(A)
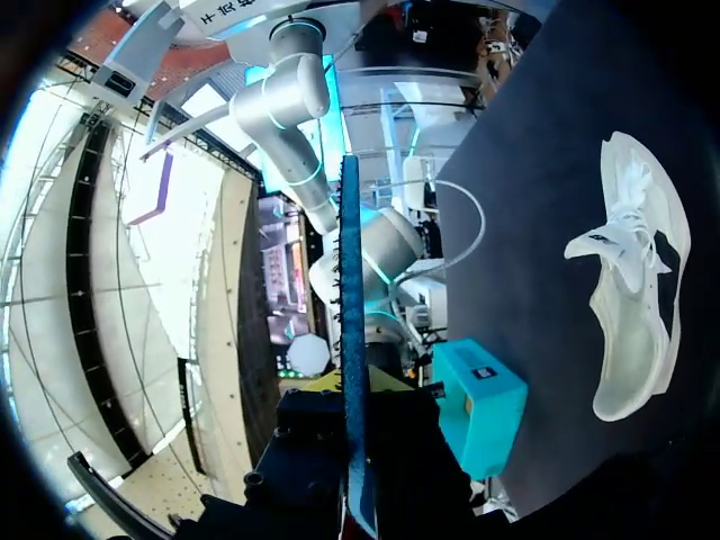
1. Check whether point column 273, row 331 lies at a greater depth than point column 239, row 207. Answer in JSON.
{"result": true}
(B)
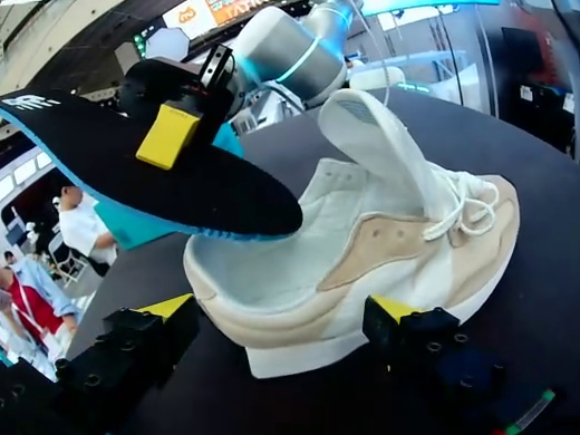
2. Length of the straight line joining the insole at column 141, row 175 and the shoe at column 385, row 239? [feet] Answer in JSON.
{"result_ft": 0.4}
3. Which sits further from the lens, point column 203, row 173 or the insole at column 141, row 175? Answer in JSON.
{"result": "point column 203, row 173"}
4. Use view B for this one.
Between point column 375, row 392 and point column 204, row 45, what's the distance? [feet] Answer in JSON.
{"result_ft": 23.9}
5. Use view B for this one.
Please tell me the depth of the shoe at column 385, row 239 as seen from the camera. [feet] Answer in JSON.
{"result_ft": 0.3}
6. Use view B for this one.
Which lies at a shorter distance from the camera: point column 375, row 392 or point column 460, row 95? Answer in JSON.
{"result": "point column 375, row 392"}
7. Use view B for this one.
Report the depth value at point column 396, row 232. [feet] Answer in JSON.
{"result_ft": 0.3}
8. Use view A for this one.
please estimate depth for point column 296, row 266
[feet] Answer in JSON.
{"result_ft": 22.2}
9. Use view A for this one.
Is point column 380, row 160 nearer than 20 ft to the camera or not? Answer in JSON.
{"result": true}
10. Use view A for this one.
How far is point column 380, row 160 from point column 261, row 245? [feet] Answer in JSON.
{"result_ft": 13.8}
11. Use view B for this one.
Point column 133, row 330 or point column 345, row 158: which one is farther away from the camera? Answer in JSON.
{"result": "point column 345, row 158"}
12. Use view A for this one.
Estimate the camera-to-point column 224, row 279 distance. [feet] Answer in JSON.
{"result_ft": 17.2}
